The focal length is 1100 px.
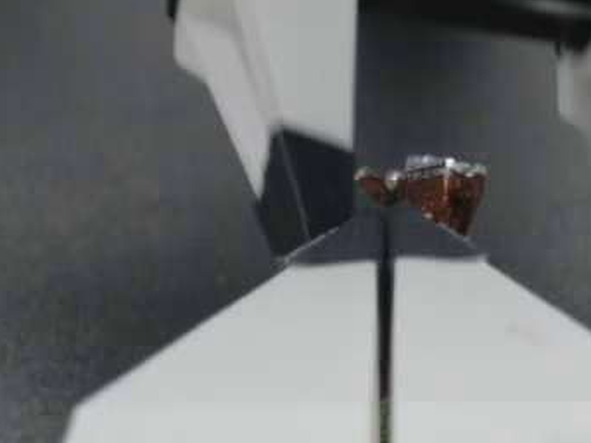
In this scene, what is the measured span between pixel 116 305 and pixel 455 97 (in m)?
0.173

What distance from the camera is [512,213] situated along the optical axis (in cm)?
43.1

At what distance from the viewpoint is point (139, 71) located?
493 mm

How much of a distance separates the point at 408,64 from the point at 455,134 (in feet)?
0.157

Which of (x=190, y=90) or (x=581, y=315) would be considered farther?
(x=190, y=90)

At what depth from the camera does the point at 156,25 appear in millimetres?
513

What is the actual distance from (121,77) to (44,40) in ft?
0.149

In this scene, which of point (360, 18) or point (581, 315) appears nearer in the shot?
point (581, 315)

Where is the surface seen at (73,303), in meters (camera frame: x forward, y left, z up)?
(0.409, 0.081, -0.030)

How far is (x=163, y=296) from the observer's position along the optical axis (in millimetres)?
410

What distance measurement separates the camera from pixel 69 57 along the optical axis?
1.643 ft

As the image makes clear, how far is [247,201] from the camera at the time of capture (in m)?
0.439

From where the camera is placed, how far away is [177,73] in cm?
49.1

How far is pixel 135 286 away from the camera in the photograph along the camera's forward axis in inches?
16.28

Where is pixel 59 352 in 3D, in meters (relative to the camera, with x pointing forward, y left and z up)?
(0.396, 0.083, -0.046)

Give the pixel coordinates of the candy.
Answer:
(424,189)

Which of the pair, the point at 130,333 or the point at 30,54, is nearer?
the point at 130,333

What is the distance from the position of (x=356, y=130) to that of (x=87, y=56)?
0.421 ft
